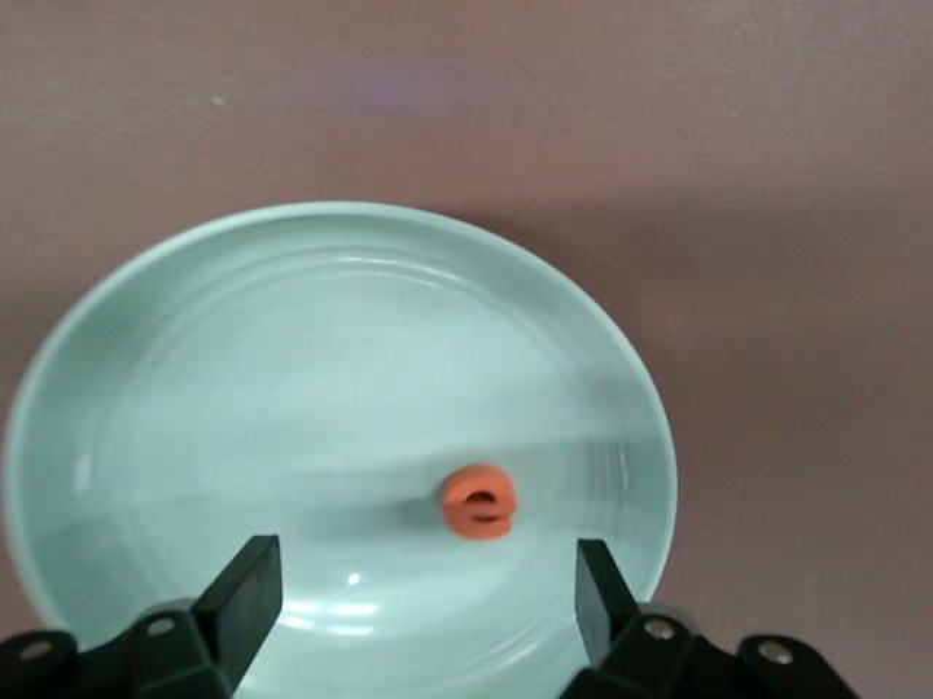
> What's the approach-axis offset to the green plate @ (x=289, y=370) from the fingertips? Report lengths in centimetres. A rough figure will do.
2
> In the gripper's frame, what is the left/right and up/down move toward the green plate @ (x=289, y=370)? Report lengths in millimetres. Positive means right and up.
[-46, 52]
